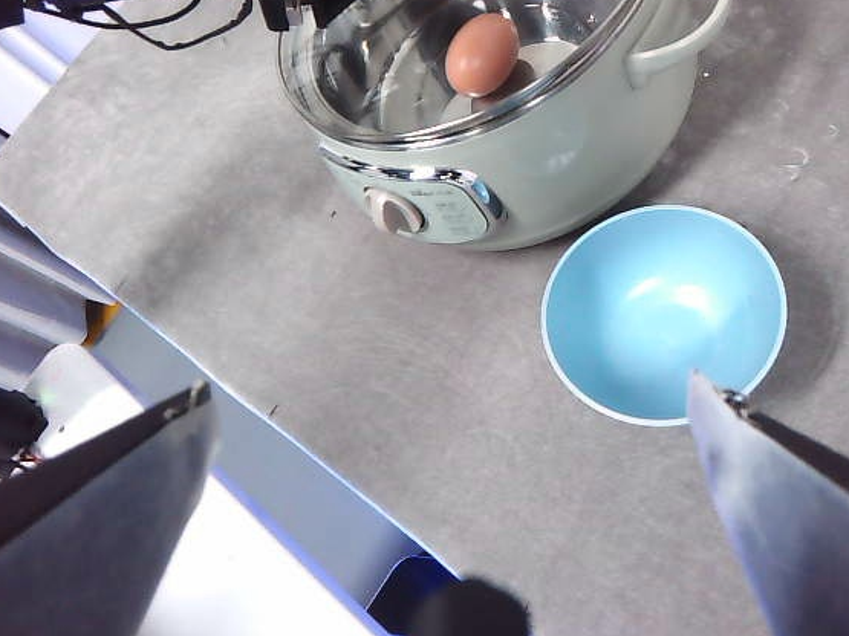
Needed: the hand-frame displacement taking the fingertips to the egg @ (x=482, y=54). Give it in centimetres. -> right 1.5 cm, up 4.1 cm, forward 34.3 cm
